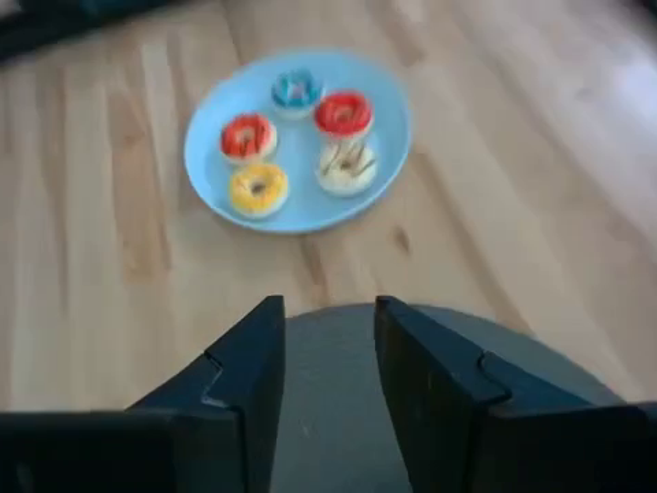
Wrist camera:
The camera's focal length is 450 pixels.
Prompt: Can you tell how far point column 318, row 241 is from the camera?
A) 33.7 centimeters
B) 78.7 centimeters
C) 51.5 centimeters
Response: A

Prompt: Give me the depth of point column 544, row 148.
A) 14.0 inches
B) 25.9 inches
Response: A

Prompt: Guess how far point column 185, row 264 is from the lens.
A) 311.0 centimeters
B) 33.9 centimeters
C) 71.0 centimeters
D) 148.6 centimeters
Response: B

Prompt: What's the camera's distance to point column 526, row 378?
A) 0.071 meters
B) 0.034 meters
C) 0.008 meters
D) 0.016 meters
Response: A

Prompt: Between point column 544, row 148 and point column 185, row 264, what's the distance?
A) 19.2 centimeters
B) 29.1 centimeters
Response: B

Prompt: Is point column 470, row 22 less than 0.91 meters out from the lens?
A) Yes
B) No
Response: A

